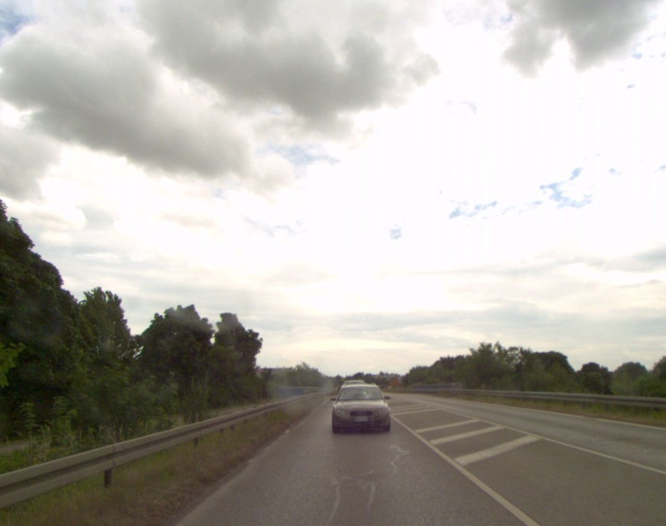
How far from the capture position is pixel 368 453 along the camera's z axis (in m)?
11.4

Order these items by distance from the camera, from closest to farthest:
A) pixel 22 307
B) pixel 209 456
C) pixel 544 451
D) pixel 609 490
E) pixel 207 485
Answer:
pixel 609 490 < pixel 207 485 < pixel 209 456 < pixel 544 451 < pixel 22 307

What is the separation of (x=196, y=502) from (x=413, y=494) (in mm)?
3055

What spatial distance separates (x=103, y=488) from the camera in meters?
6.64

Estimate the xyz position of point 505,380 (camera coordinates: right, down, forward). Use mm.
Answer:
(14628, 9767, 43297)

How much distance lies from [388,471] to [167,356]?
27.9m

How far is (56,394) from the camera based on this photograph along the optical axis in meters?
14.2

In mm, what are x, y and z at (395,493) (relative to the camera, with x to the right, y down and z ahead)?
(913, 3300, 7168)

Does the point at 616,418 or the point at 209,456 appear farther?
the point at 616,418

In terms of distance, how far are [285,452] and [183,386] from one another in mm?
25129

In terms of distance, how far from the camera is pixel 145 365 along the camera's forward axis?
3442 cm

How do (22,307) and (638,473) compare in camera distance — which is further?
(22,307)

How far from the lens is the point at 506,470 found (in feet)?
28.4

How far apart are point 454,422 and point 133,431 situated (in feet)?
35.6

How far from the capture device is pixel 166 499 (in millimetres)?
6512

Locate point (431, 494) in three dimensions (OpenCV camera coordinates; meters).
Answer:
(1.42, 3.27, 7.07)

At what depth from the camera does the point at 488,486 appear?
294 inches

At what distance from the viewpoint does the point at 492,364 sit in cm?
4718

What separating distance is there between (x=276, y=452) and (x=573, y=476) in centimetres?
684

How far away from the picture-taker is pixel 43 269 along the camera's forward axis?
15.1 meters

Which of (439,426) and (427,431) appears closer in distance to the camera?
(427,431)

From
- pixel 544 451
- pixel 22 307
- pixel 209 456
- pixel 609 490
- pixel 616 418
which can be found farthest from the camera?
pixel 616 418

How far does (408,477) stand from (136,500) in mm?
4355
